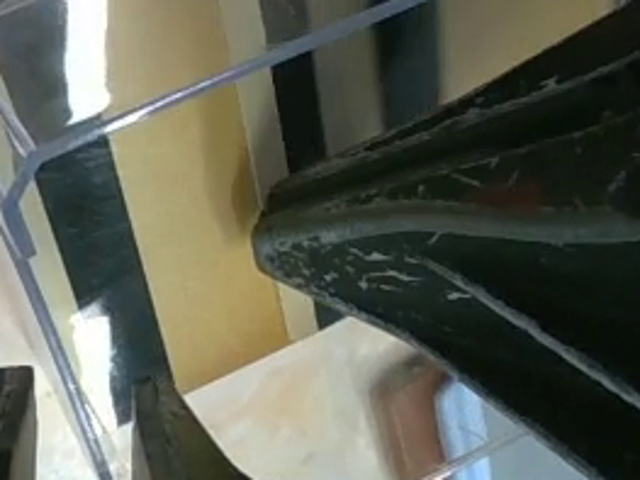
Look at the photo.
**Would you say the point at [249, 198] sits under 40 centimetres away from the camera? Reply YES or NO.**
YES

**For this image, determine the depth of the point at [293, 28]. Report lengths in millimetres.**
The camera is 165 millimetres from the point at [293, 28].

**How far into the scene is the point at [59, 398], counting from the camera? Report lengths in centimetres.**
Somewhere near 21.6 centimetres.

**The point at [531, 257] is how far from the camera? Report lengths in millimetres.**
Approximately 149 millimetres.

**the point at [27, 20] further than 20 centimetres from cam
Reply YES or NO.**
NO

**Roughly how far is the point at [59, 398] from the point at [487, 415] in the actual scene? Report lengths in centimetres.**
That's roughly 11.9 centimetres.

